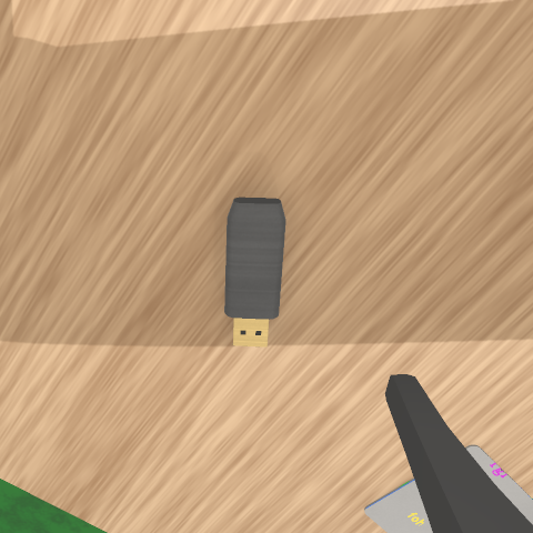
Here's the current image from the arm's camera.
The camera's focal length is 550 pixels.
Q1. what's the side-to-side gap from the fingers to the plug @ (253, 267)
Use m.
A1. Right by 0.02 meters.

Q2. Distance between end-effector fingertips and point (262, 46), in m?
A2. 0.11 meters.

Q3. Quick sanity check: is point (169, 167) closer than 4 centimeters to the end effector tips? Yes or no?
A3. No.

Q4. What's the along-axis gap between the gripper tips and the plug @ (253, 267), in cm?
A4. 9 centimeters.

